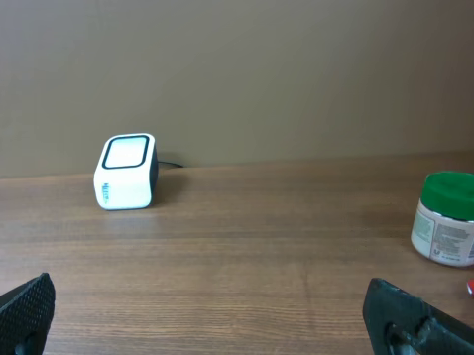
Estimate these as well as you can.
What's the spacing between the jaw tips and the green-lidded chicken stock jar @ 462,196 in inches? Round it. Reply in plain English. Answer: About 13in straight-line.
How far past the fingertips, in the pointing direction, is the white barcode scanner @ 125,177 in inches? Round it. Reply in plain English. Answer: Still 15in.
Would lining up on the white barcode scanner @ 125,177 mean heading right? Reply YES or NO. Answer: NO
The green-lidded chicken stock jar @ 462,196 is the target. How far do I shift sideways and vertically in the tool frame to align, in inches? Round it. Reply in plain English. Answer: It's 10in to the right and 3in down.
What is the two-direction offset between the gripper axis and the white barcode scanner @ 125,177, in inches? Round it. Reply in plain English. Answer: Go 5in to the left and 5in down.
